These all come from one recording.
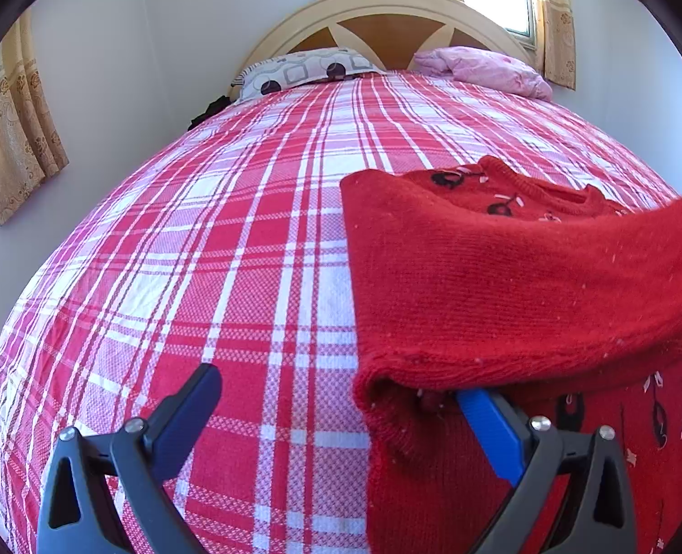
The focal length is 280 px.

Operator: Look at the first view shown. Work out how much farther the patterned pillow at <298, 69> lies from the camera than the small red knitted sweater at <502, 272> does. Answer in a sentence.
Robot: From the viewpoint, the patterned pillow at <298, 69> is farther than the small red knitted sweater at <502, 272> by approximately 75.5 centimeters.
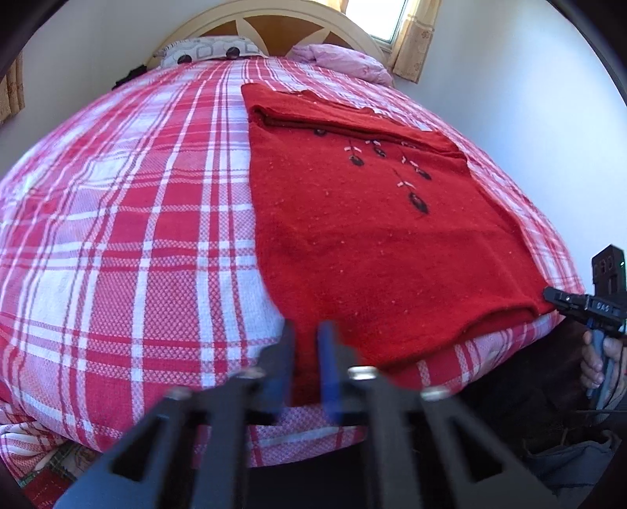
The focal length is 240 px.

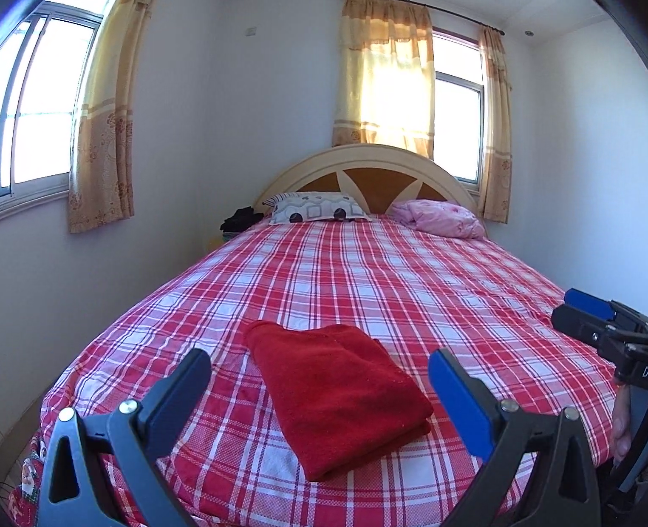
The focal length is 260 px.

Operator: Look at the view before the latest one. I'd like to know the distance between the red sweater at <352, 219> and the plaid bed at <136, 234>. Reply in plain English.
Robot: Straight-line distance, the red sweater at <352, 219> to the plaid bed at <136, 234>: 16.4 centimeters.
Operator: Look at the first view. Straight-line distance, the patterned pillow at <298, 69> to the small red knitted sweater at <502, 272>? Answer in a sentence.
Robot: The straight-line distance between the patterned pillow at <298, 69> and the small red knitted sweater at <502, 272> is 114.2 centimeters.
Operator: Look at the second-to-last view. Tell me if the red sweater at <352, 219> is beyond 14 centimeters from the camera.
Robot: Yep.
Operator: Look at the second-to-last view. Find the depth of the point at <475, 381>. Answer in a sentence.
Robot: The image puts the point at <475, 381> at a depth of 14.7 centimeters.
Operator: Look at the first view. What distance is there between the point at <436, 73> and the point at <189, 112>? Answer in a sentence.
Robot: The Euclidean distance from the point at <436, 73> to the point at <189, 112> measures 151.4 centimeters.
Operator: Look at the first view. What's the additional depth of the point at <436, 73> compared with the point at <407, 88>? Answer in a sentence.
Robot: How much farther the point at <436, 73> is than the point at <407, 88> from the camera: 21.8 centimeters.
